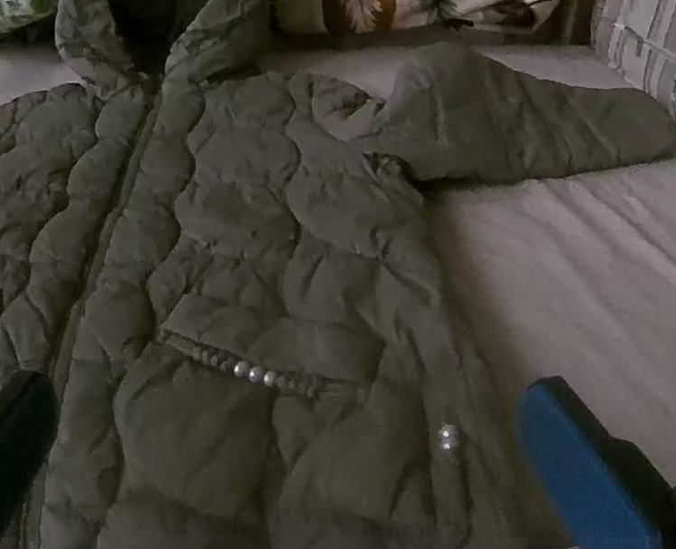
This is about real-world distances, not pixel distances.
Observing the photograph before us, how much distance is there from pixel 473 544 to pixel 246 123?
449 mm

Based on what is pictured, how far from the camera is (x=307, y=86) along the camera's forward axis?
0.614 m

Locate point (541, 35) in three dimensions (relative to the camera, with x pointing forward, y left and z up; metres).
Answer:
(0.788, -0.329, 0.364)

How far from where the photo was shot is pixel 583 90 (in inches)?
24.53

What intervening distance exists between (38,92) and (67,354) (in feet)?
1.431

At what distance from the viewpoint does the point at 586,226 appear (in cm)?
48.1

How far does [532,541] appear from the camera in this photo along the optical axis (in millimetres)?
286

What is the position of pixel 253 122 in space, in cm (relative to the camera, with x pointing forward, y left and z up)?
(55.8, 8.6, 15.5)

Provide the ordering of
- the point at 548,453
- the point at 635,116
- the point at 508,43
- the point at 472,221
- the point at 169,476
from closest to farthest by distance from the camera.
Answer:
the point at 548,453, the point at 169,476, the point at 472,221, the point at 635,116, the point at 508,43

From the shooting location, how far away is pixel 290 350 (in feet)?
1.128

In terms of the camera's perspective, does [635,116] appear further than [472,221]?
Yes

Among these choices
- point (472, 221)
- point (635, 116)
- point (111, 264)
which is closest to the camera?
point (111, 264)

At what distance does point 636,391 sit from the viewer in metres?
0.364

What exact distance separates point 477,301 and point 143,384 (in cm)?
24.7

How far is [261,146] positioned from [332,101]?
0.369 feet

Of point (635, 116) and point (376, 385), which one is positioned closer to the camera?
point (376, 385)

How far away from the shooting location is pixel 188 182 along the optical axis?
48.3 cm

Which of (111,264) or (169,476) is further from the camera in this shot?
(111,264)

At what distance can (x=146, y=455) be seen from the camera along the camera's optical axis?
0.952 ft

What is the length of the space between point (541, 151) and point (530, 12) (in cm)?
31.9

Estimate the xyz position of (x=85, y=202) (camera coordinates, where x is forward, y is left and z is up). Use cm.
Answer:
(45.8, 22.2, 6.0)

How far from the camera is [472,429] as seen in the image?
12.35 inches
